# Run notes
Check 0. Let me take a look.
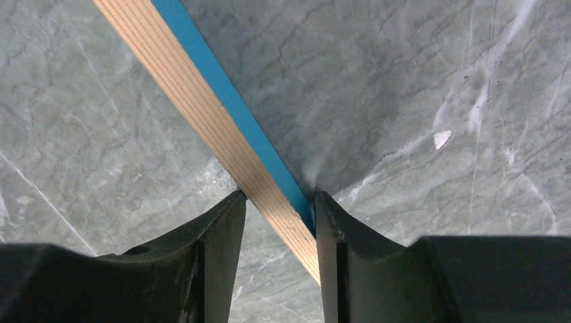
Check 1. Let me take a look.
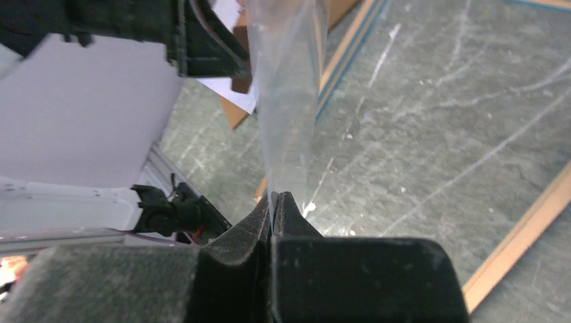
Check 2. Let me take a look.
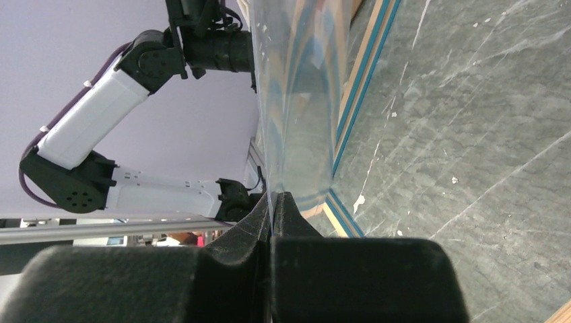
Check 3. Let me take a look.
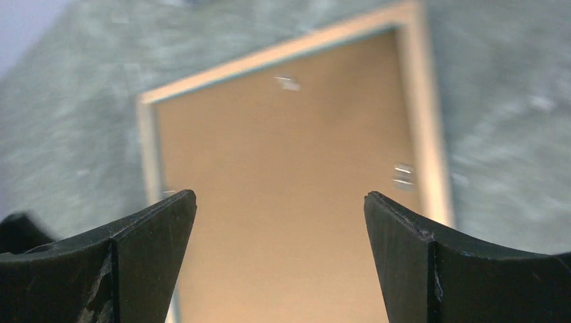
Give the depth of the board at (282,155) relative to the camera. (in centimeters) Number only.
30.5
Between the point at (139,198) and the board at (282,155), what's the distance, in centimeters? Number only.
24.7
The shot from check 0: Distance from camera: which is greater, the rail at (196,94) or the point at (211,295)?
rail at (196,94)
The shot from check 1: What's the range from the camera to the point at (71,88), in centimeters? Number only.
61.9
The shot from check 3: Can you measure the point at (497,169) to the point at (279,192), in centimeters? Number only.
19.2
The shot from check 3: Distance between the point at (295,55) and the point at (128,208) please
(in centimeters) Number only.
33.6
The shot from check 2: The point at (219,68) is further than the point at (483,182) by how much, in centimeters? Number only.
16.5
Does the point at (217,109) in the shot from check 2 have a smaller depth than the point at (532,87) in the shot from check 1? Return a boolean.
false
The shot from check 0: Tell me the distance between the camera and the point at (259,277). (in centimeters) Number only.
19.3
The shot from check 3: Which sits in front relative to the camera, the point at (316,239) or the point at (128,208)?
point at (316,239)
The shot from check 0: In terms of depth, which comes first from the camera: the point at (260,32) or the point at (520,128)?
point at (260,32)
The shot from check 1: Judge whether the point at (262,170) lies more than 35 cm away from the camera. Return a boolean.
true
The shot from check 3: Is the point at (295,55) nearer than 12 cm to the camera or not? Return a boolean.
false
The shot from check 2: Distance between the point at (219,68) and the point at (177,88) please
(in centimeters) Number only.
38.8
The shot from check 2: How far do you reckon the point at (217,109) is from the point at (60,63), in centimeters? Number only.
36.3
